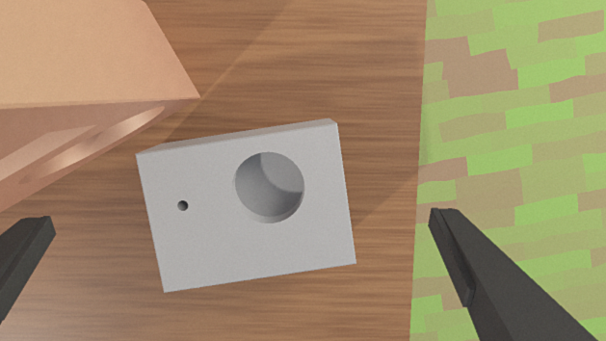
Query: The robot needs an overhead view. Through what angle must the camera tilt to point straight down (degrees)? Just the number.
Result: 9
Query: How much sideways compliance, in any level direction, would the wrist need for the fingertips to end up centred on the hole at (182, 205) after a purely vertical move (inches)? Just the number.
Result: 1.1
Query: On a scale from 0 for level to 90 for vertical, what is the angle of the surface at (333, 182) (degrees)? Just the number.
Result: 0
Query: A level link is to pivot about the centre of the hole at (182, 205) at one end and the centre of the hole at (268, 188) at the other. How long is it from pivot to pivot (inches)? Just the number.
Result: 1.3
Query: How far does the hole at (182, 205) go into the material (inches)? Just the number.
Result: 0.3
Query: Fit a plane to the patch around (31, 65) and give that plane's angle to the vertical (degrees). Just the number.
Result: 0
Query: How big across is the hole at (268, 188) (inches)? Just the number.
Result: 1.0
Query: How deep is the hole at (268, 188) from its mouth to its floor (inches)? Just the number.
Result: 0.4
